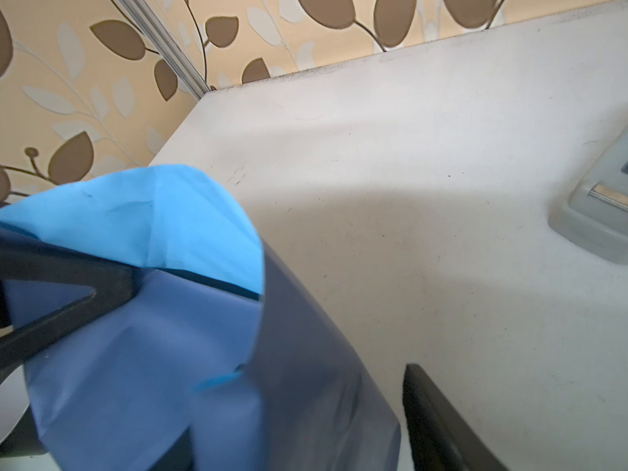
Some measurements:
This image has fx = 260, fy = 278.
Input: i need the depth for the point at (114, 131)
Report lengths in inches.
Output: approximately 23.7 inches
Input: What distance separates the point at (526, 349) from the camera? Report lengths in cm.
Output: approximately 16.5 centimeters
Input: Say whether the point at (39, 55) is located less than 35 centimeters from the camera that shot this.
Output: nope
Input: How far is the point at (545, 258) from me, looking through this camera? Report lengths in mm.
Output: approximately 183 millimeters
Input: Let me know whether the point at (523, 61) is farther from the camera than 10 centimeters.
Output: yep
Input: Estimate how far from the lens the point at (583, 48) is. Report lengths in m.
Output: approximately 0.265 meters
